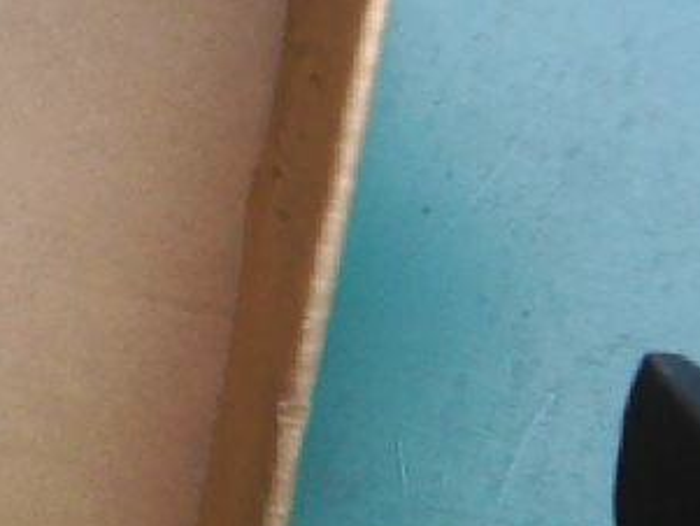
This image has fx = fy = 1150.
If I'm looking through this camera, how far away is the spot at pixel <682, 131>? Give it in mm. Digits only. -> 253
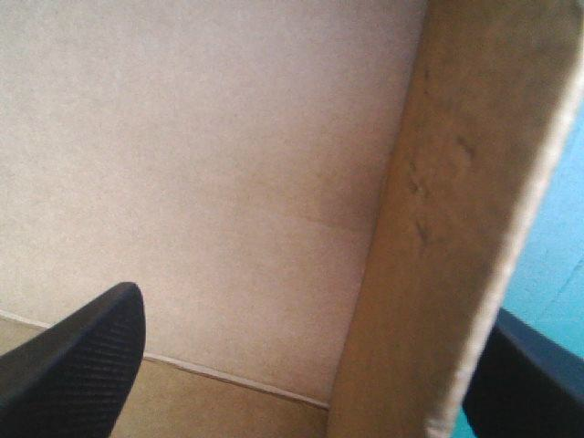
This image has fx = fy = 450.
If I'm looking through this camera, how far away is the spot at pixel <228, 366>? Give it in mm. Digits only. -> 202
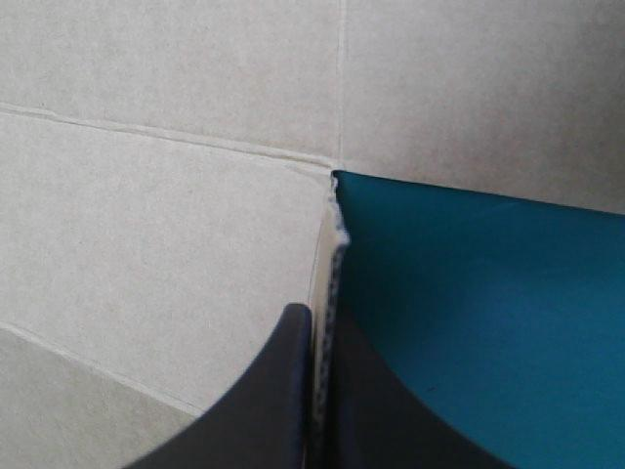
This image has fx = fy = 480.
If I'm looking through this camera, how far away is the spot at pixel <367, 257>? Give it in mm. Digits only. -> 162
